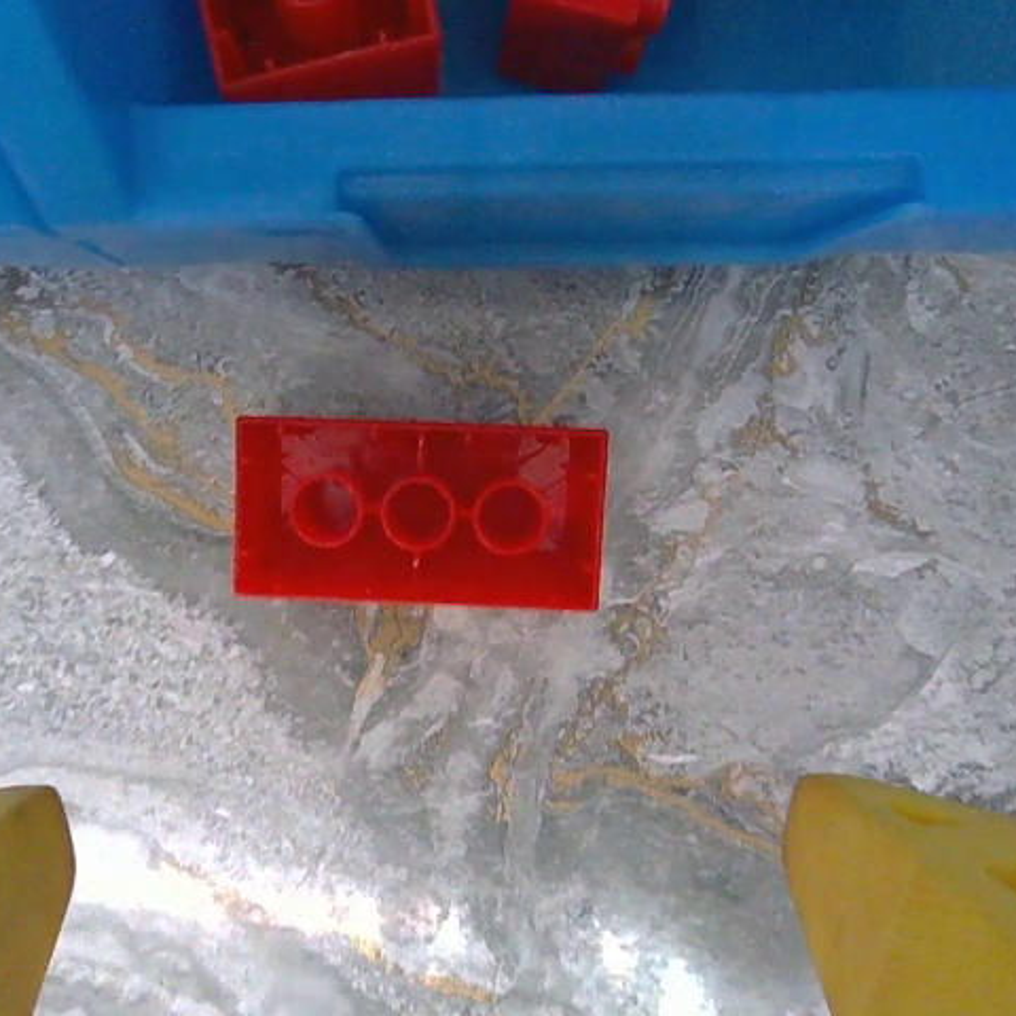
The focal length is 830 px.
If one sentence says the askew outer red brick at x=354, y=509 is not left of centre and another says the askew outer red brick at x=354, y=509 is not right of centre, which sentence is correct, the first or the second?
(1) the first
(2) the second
2
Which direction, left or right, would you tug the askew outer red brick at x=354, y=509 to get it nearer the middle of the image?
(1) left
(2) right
2
